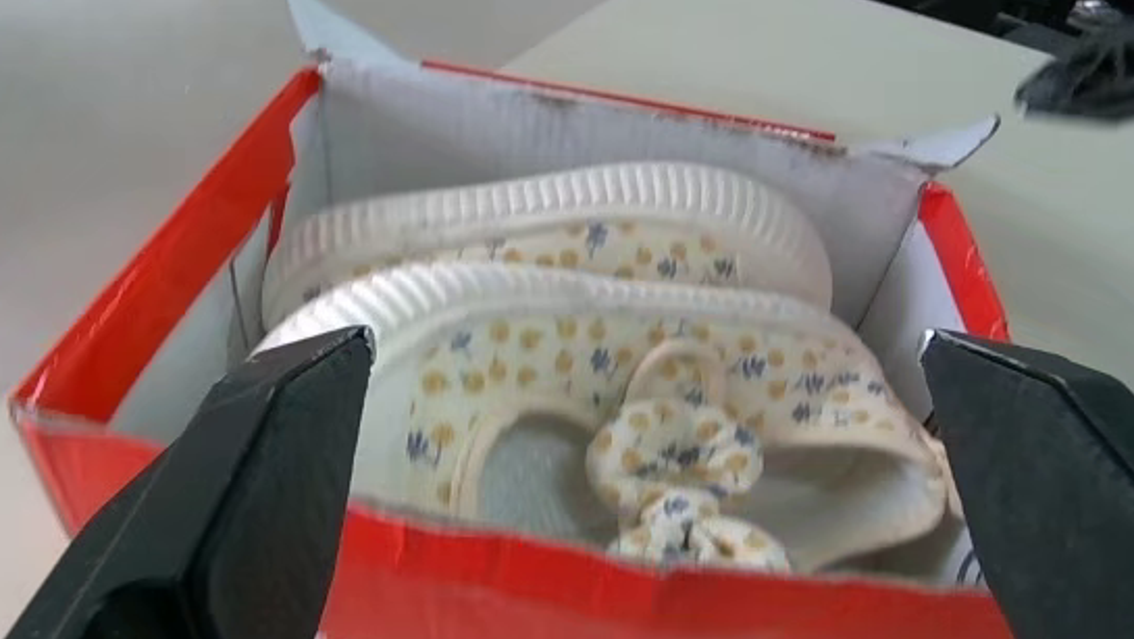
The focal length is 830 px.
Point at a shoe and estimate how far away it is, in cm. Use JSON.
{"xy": [675, 221], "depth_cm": 22.4}
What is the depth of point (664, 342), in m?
0.195
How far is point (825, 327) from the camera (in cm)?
20.7
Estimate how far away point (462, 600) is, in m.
0.149
